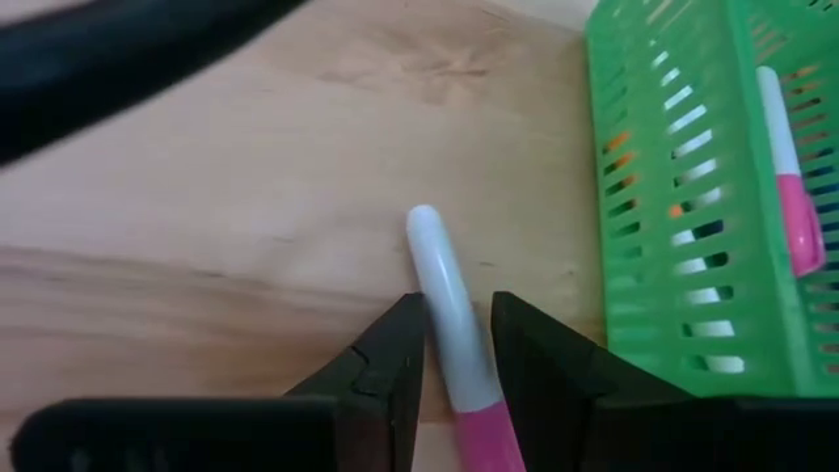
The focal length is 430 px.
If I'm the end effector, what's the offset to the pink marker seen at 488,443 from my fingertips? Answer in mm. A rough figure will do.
6 mm right, then 25 mm down, then 18 mm back
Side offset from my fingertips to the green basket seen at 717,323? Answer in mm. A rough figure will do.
53 mm right
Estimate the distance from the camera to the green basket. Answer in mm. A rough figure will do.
89 mm
